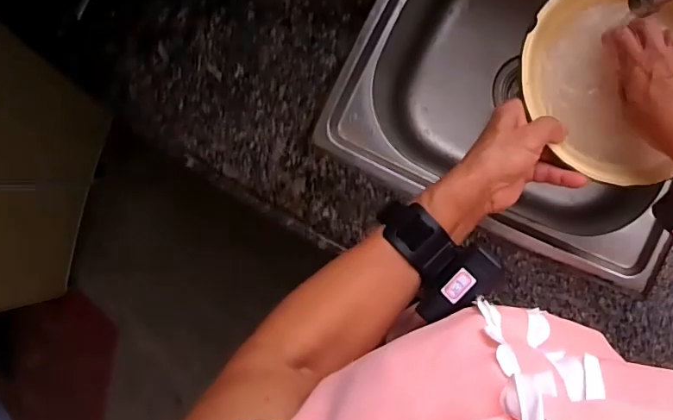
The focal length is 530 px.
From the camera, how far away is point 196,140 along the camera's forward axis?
0.624 metres

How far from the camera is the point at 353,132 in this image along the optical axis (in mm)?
587

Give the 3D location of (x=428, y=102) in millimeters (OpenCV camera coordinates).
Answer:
(123, -145, 697)

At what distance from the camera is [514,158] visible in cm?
38.1

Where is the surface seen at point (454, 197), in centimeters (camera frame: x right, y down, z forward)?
(8.7, -0.9, 38.8)

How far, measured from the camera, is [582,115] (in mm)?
416

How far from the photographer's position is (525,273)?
21.12 inches

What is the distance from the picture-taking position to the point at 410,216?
38.4cm

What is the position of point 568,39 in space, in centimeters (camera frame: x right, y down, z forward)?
(19.7, -14.6, 40.9)

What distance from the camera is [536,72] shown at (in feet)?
1.360

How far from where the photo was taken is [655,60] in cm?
33.5

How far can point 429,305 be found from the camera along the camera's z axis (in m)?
0.382
